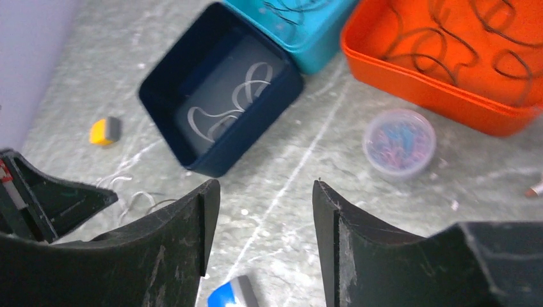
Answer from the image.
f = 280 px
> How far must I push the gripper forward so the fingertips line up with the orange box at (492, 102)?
8.9 centimeters forward.
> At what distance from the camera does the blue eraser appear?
That's 30.3 centimeters.
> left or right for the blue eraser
Easy: left.
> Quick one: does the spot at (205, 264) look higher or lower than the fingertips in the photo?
In the photo, the spot at (205, 264) appears lower than the fingertips.
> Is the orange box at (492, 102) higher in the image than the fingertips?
Yes.
